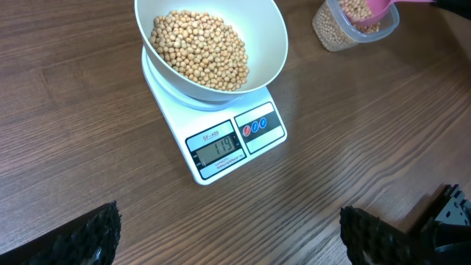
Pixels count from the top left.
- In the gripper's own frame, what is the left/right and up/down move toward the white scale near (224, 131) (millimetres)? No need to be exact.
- left by 14 mm, down by 61 mm
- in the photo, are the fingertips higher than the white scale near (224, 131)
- no
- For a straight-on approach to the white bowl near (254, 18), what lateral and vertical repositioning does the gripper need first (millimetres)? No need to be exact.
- right by 24 mm, up by 70 mm
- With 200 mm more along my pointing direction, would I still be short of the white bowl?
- yes
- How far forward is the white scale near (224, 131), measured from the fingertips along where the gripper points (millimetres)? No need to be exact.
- 206 mm
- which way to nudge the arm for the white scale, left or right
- left
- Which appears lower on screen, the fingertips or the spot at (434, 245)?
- the spot at (434, 245)
